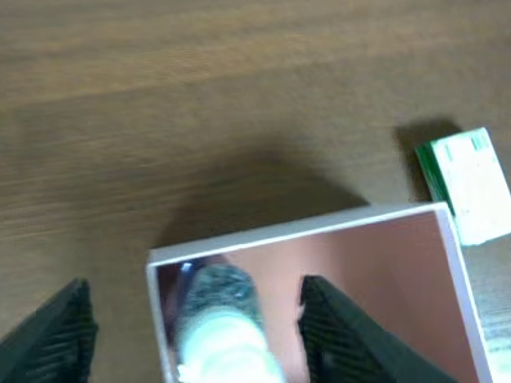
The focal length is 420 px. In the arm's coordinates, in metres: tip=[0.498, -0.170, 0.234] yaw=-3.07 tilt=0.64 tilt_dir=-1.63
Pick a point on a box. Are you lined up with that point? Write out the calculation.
Box: pixel (381, 261)
Spot straight below the gripper: (172, 249)
Gap right in the picture ≈ 0.176 m
Gap up in the picture ≈ -0.013 m
Picture right, in the arm's axes = (cos(yaw), sin(yaw)) = (cos(-3.07), sin(-3.07)) = (-0.997, -0.072)
Picture up, in the arm's axes = (-sin(yaw), cos(yaw)) = (0.072, -0.997)
Move = gap right × picture right + gap up × picture up = 0.176 × (-0.997, -0.072) + (-0.013) × (0.072, -0.997) = (-0.176, 0.000) m
Target = tip + move = (0.498, -0.170) + (-0.176, 0.000) = (0.322, -0.170) m
Distance to move = √((-0.176)² + 0.000²) = 0.176 m
Lined up (within 0.02 m)? 0.176 ≥ 0.02, so no
